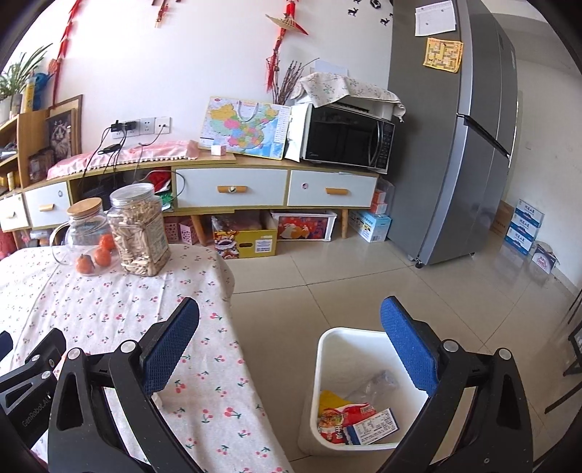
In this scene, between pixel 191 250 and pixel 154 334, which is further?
pixel 191 250

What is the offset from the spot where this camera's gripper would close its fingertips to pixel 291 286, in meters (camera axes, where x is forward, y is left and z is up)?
(0.715, -0.001, -0.152)

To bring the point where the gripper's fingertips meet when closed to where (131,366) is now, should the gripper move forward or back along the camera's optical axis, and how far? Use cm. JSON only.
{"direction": "back", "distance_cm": 7.7}

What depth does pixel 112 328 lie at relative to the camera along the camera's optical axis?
22.8cm

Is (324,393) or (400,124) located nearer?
(324,393)

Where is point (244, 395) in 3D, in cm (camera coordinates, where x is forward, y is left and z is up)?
(20.3, 5.2, -17.8)

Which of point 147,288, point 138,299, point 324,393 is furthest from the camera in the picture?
point 324,393

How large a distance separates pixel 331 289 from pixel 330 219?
412 mm

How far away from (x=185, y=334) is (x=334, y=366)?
16.06 inches

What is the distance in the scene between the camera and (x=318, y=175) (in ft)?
3.18

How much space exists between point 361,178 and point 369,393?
927 millimetres

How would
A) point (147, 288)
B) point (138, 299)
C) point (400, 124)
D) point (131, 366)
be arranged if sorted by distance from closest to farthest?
point (131, 366) → point (138, 299) → point (147, 288) → point (400, 124)

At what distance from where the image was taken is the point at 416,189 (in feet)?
3.34

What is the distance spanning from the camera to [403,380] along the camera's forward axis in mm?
356

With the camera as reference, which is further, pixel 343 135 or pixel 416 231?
pixel 416 231

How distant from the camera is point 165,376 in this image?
0.210ft

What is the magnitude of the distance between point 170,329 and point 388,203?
4.303ft

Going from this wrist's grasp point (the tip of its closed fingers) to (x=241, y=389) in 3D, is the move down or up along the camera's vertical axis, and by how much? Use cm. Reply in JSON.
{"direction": "down", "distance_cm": 13.8}

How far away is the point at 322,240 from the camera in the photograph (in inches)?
46.84

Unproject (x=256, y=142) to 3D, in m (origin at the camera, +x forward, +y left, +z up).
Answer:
(0.980, 0.165, 0.444)

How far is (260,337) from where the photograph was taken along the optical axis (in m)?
0.62

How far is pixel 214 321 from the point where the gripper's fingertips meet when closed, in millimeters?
218

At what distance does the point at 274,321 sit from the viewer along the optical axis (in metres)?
0.69

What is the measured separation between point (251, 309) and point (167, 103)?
1017 millimetres

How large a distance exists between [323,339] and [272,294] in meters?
0.47

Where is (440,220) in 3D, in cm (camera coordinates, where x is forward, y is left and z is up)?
(89.6, -71.0, 8.0)

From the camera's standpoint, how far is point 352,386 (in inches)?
16.66
